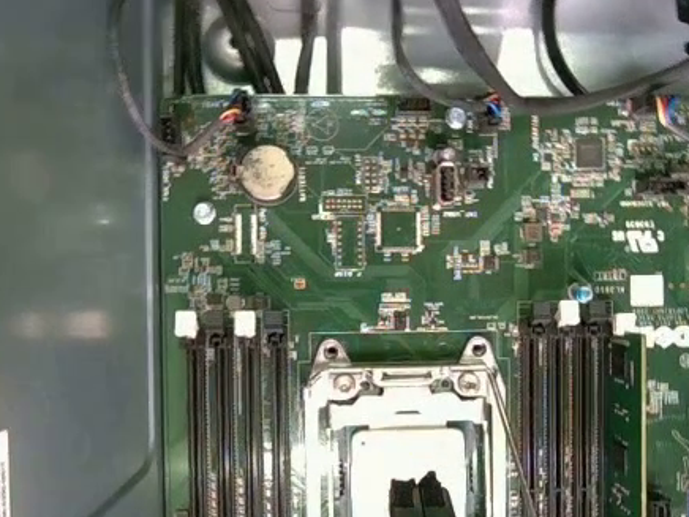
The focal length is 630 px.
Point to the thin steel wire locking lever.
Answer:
[514,449]

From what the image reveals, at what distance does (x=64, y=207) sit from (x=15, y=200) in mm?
25

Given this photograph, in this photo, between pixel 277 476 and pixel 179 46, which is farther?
pixel 179 46

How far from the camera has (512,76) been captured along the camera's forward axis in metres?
0.25

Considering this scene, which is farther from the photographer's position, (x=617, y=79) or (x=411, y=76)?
(x=617, y=79)

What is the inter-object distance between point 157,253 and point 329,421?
0.09 meters

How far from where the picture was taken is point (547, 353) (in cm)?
23.1

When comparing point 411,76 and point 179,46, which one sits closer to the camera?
point 411,76

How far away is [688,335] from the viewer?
23.4cm

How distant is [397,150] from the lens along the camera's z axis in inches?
9.35

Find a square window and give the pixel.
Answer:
(408,462)

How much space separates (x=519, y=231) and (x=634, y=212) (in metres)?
0.05

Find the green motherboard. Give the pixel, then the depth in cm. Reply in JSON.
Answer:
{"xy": [384, 181], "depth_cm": 23.7}

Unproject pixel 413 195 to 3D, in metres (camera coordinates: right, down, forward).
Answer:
(0.026, -0.024, 0.237)

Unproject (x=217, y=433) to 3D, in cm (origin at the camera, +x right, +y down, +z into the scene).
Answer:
(-4.7, 6.5, 23.2)

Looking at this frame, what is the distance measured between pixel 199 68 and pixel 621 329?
0.19m

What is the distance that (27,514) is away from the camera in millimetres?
140

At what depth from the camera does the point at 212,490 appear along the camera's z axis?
23.2 cm

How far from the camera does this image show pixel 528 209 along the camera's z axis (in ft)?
0.78

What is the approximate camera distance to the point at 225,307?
9.18 inches
